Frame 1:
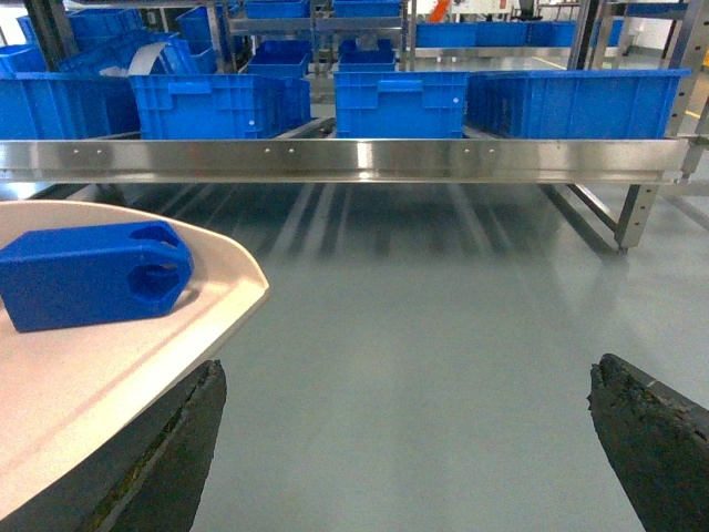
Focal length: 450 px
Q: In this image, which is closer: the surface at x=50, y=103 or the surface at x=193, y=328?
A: The surface at x=193, y=328
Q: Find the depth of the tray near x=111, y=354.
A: Approx. 0.236 meters
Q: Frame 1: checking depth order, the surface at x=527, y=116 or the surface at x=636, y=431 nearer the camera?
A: The surface at x=636, y=431
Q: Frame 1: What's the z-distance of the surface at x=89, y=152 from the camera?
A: Approx. 1.061 meters
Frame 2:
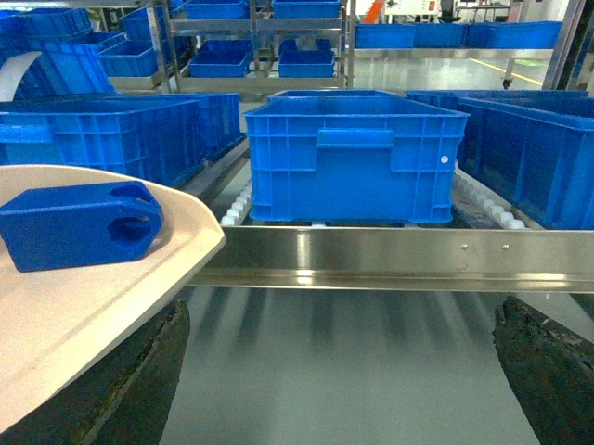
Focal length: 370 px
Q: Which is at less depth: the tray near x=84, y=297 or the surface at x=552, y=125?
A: The tray near x=84, y=297
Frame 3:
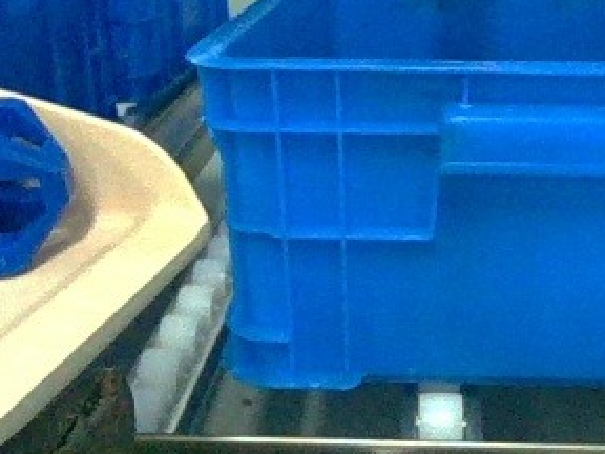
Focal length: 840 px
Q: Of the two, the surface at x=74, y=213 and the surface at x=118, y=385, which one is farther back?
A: The surface at x=74, y=213
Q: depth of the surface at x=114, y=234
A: Approx. 0.286 meters
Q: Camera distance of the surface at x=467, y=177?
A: Approx. 0.357 meters
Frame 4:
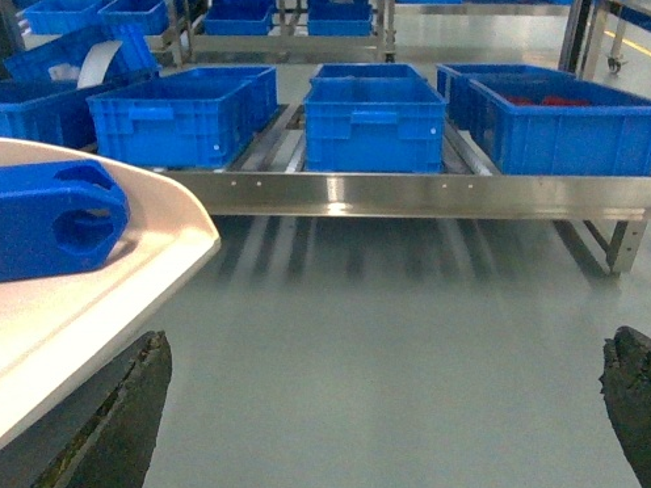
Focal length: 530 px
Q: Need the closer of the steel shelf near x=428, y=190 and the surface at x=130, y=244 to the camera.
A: The surface at x=130, y=244
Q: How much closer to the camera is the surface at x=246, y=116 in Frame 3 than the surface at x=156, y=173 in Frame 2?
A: 0.348 meters
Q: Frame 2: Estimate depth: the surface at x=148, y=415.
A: Approx. 0.079 meters
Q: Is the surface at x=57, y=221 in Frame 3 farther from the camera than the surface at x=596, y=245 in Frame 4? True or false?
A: False
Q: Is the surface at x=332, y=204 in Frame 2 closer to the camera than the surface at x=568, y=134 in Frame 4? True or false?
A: True
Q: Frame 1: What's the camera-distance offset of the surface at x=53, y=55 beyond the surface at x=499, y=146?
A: Approx. 0.583 meters
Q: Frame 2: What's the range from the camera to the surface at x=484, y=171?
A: Approx. 0.788 meters
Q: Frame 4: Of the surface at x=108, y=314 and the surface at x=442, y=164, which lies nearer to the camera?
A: The surface at x=108, y=314
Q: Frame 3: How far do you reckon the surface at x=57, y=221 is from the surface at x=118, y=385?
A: Approx. 0.204 meters
